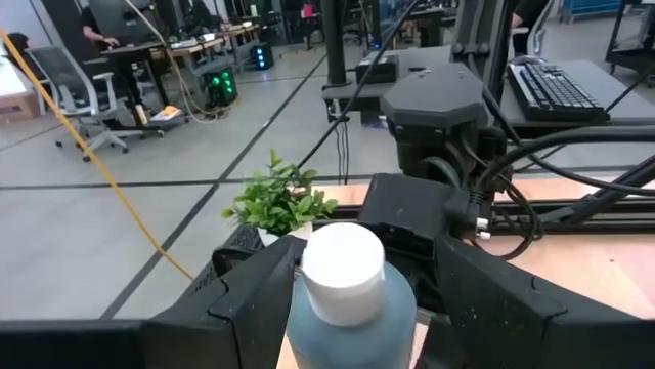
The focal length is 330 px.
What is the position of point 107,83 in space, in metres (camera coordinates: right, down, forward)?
(-2.291, -1.077, 3.383)

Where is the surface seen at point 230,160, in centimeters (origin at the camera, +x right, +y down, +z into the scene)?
(-91.2, -25.4, 303.8)

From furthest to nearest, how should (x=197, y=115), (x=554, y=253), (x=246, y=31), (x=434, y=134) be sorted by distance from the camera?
(x=246, y=31) → (x=197, y=115) → (x=554, y=253) → (x=434, y=134)

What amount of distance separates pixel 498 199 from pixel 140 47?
3.972 m

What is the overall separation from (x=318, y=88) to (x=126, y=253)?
344.0 centimetres

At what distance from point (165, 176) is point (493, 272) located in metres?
3.198

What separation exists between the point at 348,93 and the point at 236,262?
548 mm

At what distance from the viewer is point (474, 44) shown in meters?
0.314

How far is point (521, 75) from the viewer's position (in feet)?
3.095

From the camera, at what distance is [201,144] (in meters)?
3.493

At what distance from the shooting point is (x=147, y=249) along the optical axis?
2067 mm

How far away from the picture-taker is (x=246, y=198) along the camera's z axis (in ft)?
1.663

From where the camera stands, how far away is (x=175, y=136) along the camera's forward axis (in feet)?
12.432

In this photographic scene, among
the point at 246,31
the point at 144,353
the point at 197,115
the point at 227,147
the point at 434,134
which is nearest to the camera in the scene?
the point at 144,353

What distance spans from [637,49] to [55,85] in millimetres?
5954

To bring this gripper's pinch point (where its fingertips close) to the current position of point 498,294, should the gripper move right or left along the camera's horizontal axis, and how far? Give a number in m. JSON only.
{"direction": "right", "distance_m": 0.026}

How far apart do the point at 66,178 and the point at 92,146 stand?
0.533 metres

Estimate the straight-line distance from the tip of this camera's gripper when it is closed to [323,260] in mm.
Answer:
13

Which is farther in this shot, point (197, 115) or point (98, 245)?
point (197, 115)

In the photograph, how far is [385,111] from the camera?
227mm

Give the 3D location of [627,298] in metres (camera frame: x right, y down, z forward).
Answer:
(0.378, 0.140, 0.417)

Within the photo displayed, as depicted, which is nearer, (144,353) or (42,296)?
(144,353)

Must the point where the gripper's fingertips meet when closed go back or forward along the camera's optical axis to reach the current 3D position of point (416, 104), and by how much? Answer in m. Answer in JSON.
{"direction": "forward", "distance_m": 0.099}

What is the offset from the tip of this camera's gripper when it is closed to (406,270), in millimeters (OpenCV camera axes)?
(37, 31, 93)

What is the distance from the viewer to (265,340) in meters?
0.077

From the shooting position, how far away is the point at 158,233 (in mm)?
2208

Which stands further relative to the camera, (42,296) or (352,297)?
(42,296)
